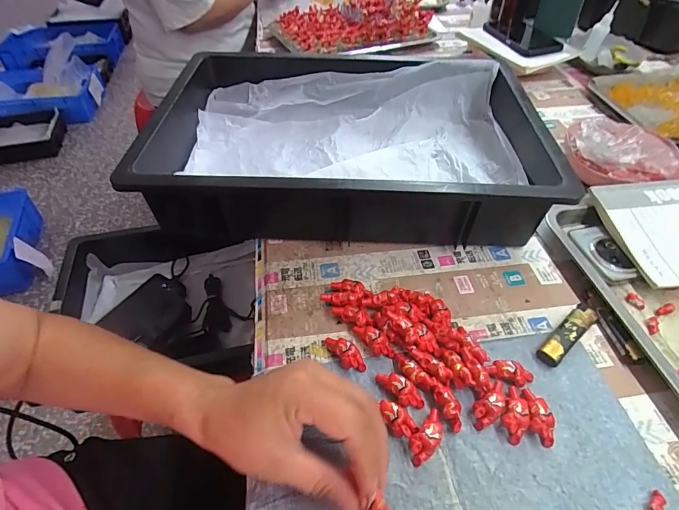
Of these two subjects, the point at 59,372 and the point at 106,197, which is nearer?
the point at 59,372

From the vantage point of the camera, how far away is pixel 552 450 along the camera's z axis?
0.304 metres

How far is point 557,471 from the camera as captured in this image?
29.4 centimetres

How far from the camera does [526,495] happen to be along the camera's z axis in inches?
11.17

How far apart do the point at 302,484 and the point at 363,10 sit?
881 mm

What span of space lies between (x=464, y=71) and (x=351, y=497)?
544 mm

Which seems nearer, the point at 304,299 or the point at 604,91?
the point at 304,299

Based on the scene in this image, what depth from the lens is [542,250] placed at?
0.448 metres

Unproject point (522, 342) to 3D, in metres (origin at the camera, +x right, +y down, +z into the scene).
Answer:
(0.168, 0.081, 0.367)

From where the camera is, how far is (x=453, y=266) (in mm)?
432

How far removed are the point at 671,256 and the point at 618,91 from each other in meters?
0.389

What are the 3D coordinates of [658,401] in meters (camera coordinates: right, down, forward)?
(0.265, 0.121, 0.332)

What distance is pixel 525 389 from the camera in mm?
329

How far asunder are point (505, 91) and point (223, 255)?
0.549 metres

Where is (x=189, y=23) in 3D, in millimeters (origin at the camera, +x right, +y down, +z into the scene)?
(-379, -582, 1006)

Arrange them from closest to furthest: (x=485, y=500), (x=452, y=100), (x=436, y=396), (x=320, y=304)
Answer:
(x=485, y=500), (x=436, y=396), (x=320, y=304), (x=452, y=100)

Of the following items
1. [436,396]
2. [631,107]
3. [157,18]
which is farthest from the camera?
[157,18]

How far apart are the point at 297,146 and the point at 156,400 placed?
1.288 ft

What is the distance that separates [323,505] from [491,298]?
24.4 centimetres

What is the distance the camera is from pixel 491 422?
311 millimetres

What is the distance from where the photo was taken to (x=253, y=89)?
0.587 meters

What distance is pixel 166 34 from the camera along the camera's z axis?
1.051 m

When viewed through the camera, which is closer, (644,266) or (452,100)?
(644,266)
